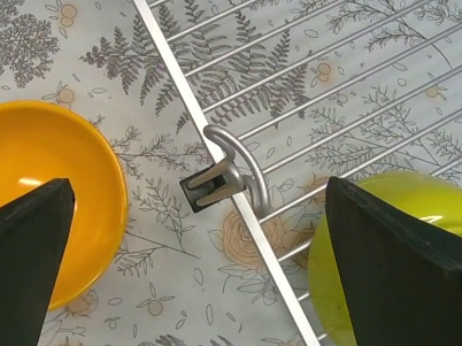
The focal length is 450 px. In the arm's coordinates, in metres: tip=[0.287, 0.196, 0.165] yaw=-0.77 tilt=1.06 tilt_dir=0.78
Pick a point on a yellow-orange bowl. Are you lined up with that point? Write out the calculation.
Yellow-orange bowl: at (20, 184)
Going straight down, the gripper lands at: (193, 199)
Gap right in the picture: about -0.103 m
Gap up in the picture: about 0.010 m
Picture right, in the arm's axes = (cos(yaw), sin(yaw)) = (cos(-0.77), sin(-0.77)) = (0.718, -0.696)
Picture up, in the arm's axes = (-sin(yaw), cos(yaw)) = (0.696, 0.718)
Move = gap right * picture right + gap up * picture up = -0.103 * (0.718, -0.696) + 0.010 * (0.696, 0.718) = (-0.067, 0.079) m
Target = tip + move = (0.287, 0.196) + (-0.067, 0.079) = (0.220, 0.275) m
Distance to move = sqrt((-0.067)^2 + 0.079^2) = 0.104 m
Lined up (within 0.02 m)? 0.104 >= 0.02, so no
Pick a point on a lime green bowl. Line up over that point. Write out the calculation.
Lime green bowl: at (422, 198)
Going straight down, the gripper lands at: (193, 199)
Gap right in the picture: about 0.111 m
Gap up in the picture: about 0.000 m
Picture right, in the arm's axes = (cos(yaw), sin(yaw)) = (cos(-0.77), sin(-0.77)) = (0.718, -0.696)
Picture up, in the arm's axes = (-sin(yaw), cos(yaw)) = (0.696, 0.718)
Move = gap right * picture right + gap up * picture up = 0.111 * (0.718, -0.696) + 0.000 * (0.696, 0.718) = (0.080, -0.077) m
Target = tip + move = (0.287, 0.196) + (0.080, -0.077) = (0.367, 0.119) m
Distance to move = sqrt(0.080^2 + (-0.077)^2) = 0.111 m
Already lined up (within 0.02 m)? 0.111 >= 0.02, so no
